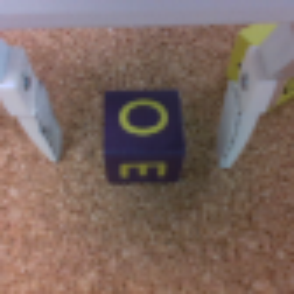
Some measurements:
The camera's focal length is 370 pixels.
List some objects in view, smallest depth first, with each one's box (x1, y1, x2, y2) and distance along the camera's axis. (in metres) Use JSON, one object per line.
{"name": "purple letter cube", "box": [105, 91, 186, 182], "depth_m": 0.158}
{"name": "yellow block", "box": [228, 24, 294, 105], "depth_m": 0.188}

